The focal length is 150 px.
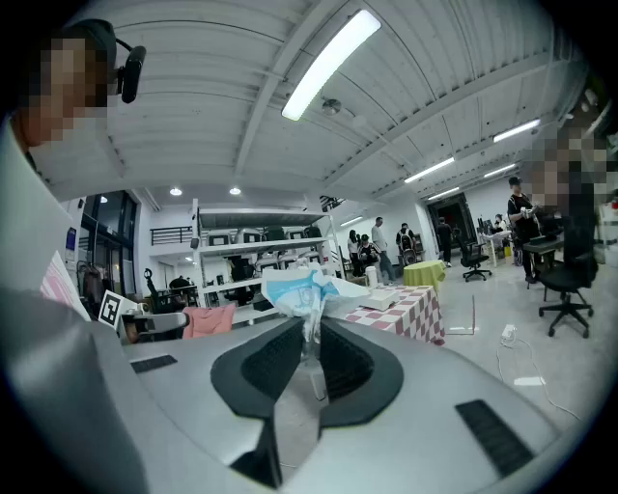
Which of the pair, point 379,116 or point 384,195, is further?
point 384,195

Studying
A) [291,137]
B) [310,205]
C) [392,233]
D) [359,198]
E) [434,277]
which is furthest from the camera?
[392,233]

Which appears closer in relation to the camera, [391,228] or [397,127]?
[397,127]

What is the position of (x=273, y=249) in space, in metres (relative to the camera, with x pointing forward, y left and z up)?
(2.279, 0.583, -0.075)

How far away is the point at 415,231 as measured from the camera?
4.328 metres

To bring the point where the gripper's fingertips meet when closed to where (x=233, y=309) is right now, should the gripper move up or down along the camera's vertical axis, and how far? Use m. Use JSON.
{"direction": "down", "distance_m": 0.526}

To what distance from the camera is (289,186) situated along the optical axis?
2.915 meters

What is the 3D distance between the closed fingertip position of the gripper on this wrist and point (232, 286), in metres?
1.652

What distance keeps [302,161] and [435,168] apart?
289.0 cm

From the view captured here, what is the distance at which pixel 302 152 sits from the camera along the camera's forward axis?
2.304m

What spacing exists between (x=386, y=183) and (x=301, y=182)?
107.59 inches

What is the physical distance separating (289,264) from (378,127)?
260.0 cm

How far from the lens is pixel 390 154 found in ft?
8.461

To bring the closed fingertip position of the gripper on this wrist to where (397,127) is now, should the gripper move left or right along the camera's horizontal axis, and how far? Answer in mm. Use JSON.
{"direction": "right", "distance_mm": 1415}

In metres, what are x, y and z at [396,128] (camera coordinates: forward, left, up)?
(1.780, -1.397, 1.885)

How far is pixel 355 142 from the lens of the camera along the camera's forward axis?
218.3 cm

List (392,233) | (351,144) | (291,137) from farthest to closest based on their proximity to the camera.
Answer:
(392,233) > (351,144) > (291,137)

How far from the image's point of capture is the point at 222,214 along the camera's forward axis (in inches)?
64.55

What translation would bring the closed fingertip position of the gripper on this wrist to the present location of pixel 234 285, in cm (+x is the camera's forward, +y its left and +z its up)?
(136.9, 83.7, -39.6)

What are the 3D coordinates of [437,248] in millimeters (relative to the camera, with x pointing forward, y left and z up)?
(4802, -5191, -152)

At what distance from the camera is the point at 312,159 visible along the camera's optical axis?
99.42 inches

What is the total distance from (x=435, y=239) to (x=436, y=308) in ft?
19.153

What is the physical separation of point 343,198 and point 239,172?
2674 millimetres

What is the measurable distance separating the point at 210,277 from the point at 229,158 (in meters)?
5.710

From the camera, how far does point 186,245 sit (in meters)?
5.146

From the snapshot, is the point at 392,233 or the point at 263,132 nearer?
the point at 263,132

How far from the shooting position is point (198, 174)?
6.417 feet
